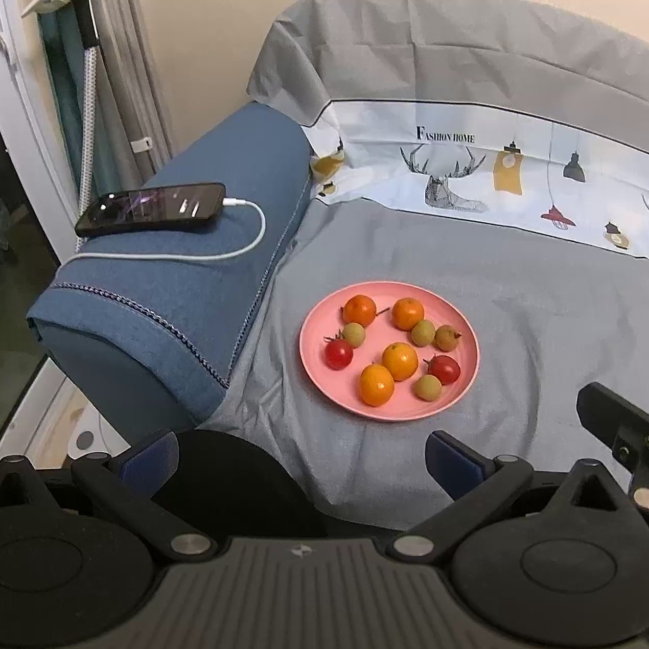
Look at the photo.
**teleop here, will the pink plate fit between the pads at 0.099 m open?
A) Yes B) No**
B) No

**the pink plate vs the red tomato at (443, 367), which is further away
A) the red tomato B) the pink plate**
B) the pink plate

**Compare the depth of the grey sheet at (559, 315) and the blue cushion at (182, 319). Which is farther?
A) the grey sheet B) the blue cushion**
A) the grey sheet

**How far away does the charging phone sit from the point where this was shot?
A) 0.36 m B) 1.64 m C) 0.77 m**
A) 0.36 m

